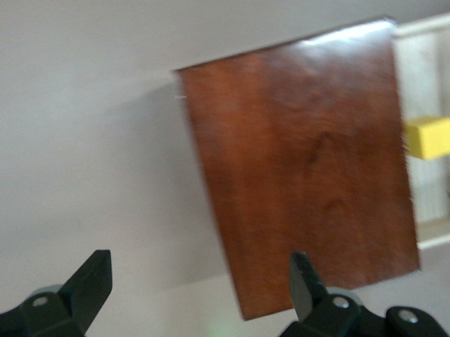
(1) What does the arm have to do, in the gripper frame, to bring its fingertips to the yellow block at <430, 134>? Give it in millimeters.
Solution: 313mm right, 65mm up and 273mm forward.
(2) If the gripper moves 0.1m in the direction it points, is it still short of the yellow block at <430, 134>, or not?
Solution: Yes.
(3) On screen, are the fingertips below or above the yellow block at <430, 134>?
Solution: Below.
